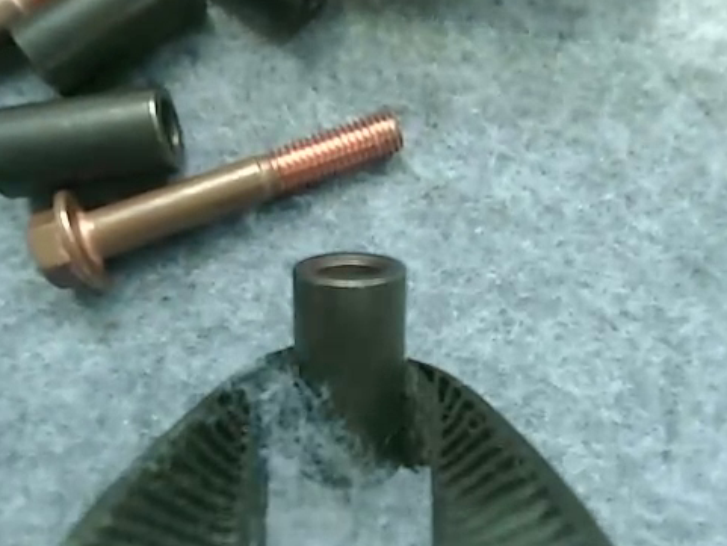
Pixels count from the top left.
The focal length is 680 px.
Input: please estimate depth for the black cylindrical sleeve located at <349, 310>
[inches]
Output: 3.9 in
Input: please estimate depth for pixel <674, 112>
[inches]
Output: 5.8 in
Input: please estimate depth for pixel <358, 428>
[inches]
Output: 4.0 in
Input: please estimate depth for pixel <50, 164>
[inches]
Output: 5.1 in
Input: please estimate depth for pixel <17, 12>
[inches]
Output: 5.4 in
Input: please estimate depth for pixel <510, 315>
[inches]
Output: 5.7 in
